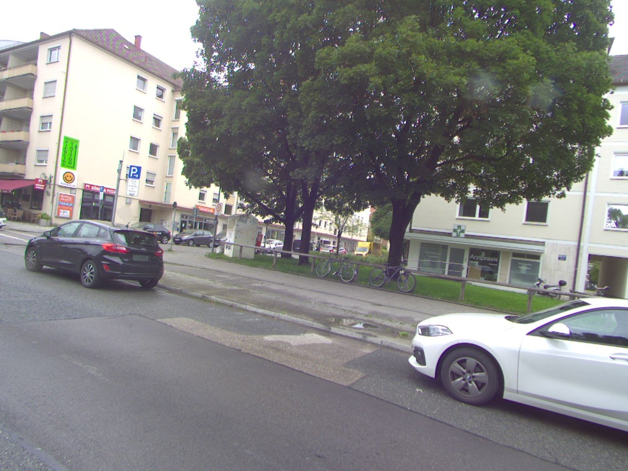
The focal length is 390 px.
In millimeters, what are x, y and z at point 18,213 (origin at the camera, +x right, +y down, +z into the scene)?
(-22910, -1630, 30030)

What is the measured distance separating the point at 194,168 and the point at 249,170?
176 inches

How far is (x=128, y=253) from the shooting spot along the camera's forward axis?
342 inches

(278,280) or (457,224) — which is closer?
(278,280)

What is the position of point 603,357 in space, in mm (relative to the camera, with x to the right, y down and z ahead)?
(2945, 1196, 3916)

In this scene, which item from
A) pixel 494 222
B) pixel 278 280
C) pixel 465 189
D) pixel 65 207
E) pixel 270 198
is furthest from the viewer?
pixel 65 207

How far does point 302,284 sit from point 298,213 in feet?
37.0

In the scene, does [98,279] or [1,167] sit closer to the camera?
[98,279]

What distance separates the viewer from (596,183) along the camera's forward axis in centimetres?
2326

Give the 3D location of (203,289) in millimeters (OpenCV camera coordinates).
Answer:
(-2863, 1344, 10012)

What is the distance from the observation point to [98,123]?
33.1 metres

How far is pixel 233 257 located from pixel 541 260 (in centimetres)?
1904

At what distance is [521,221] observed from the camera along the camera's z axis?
984 inches

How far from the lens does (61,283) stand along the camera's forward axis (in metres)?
8.67

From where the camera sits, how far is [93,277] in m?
8.55

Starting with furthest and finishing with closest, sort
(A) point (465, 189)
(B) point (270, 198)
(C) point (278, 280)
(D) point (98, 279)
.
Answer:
(B) point (270, 198) → (A) point (465, 189) → (C) point (278, 280) → (D) point (98, 279)

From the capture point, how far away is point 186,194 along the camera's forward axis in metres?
39.7

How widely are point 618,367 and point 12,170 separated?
41966mm

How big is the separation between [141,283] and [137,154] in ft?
99.6

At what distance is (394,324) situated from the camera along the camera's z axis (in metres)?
8.52

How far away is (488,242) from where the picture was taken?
82.2 ft

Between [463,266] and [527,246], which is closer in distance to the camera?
[527,246]

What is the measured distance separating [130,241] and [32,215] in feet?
98.7
